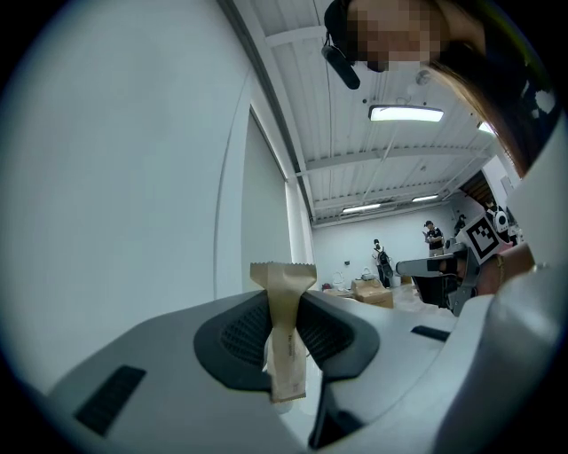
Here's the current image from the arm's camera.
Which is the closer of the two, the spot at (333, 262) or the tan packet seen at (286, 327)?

The tan packet seen at (286, 327)

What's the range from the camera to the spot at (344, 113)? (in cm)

144.8 centimetres

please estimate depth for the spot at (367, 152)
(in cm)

215.3 centimetres

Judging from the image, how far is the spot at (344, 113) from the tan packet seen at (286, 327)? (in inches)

90.3 inches

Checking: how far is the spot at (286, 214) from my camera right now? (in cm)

202.3 centimetres

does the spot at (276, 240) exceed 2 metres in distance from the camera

No

